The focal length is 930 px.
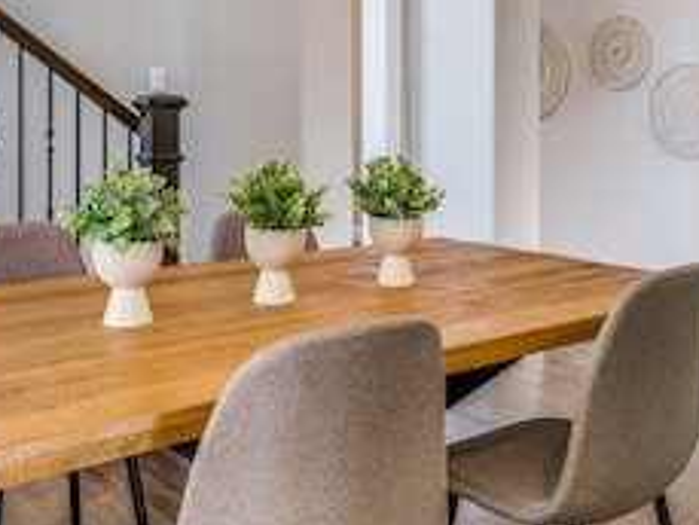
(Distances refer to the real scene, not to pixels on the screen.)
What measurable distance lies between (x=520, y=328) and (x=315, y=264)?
2.59 ft

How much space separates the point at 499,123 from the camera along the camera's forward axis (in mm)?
3644

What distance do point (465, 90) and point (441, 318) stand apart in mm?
2077

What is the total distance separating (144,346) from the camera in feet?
5.11

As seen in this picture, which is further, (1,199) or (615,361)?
(1,199)

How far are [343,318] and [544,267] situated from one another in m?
0.73

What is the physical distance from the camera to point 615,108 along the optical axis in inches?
213

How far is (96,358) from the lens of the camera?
58.6 inches

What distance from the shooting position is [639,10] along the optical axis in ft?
17.0

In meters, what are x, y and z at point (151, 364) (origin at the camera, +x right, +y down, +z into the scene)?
(-0.29, 0.14, 1.45)

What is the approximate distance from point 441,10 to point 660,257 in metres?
2.32

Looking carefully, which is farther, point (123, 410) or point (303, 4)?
point (303, 4)

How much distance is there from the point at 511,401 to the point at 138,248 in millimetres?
2176

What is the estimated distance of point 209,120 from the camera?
4857mm

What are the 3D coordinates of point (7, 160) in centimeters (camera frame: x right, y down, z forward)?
(-158, -49, 439)

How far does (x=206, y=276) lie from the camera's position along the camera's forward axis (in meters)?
2.17

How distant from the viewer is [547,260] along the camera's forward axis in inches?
94.2

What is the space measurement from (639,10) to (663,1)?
0.54 feet

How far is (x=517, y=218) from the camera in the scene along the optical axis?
3820 millimetres

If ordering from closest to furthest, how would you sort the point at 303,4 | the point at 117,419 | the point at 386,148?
the point at 117,419
the point at 386,148
the point at 303,4

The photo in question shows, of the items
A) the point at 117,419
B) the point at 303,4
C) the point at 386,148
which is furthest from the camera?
the point at 303,4

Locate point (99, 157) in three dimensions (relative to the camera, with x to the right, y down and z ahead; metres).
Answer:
(-1.21, -0.53, 4.56)
